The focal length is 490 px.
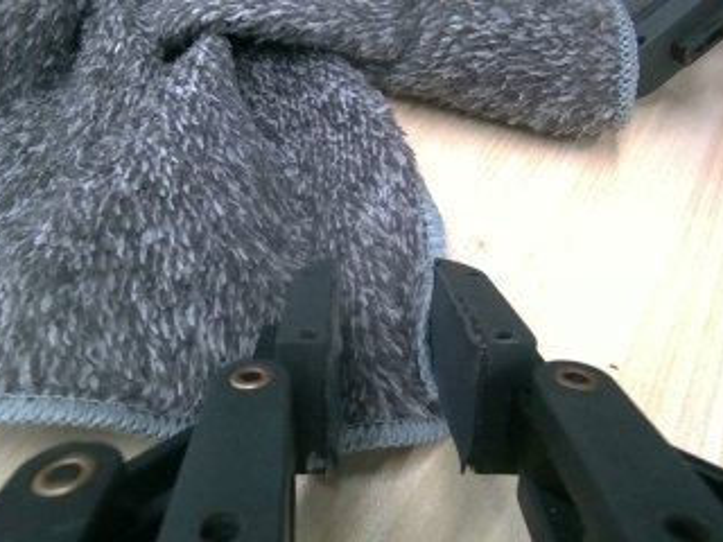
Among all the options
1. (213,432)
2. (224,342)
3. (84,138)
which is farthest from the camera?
(84,138)

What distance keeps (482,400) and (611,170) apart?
0.106 meters

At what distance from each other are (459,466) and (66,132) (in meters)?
0.125

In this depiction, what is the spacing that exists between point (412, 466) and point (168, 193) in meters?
0.072

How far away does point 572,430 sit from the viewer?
5.8 cm

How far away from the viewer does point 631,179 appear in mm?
146

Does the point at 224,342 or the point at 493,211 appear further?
the point at 493,211

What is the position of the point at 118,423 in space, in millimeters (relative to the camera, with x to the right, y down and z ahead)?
(-40, 25, 77)

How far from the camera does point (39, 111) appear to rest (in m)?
0.133

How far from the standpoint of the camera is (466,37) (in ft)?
0.473

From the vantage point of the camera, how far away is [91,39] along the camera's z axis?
0.130 metres

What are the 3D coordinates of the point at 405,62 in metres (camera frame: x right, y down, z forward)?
(0.013, -0.064, 0.150)

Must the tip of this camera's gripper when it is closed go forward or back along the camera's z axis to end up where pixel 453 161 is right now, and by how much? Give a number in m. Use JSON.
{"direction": "forward", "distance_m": 0.032}

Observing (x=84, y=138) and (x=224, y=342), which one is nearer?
(x=224, y=342)

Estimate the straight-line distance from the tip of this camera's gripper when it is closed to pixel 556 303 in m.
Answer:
0.043

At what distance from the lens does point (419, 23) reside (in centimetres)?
14.6

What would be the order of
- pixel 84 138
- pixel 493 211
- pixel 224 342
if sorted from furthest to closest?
pixel 493 211 > pixel 84 138 > pixel 224 342

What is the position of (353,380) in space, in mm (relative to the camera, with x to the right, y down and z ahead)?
(-1, 19, 87)

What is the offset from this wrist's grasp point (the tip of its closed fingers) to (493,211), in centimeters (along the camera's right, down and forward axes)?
(3.1, -2.3, 2.3)

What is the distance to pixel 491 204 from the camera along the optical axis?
137 mm

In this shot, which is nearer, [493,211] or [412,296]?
[412,296]

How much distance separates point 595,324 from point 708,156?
0.078 meters

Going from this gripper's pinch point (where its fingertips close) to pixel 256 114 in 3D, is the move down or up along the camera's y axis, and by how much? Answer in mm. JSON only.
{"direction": "up", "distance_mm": 47}

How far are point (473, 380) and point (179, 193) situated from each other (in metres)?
0.070

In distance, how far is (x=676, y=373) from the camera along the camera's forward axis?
4.48 inches

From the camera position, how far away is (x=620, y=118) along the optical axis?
149 millimetres

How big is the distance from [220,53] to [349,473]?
0.330 ft
